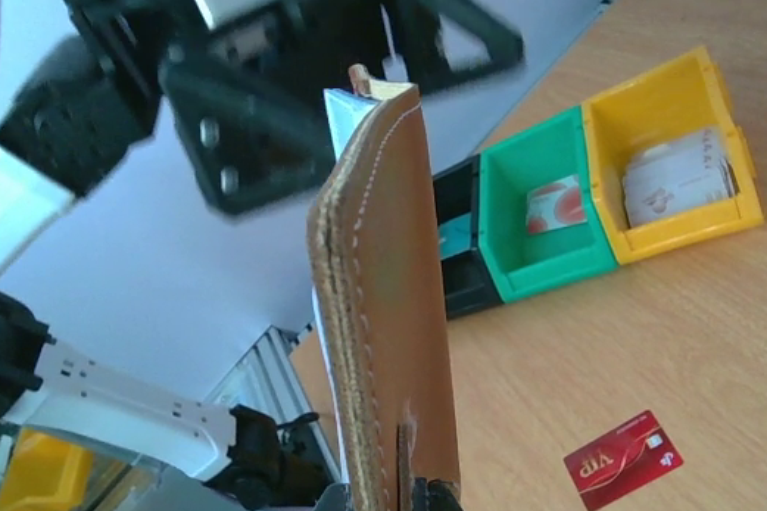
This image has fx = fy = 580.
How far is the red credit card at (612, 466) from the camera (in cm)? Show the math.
True span: about 8.2 cm
Edge pixels: (577, 487), (665, 436)
Span in the image = sqrt((665 - 577)^2 + (487 - 436)^2) = 102 px
Depth = focal length * true span / span in the image = 580 * 8.2 / 102 = 46.6 cm
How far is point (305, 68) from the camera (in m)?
0.26
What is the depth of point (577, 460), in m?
0.50
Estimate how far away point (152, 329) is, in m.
0.85
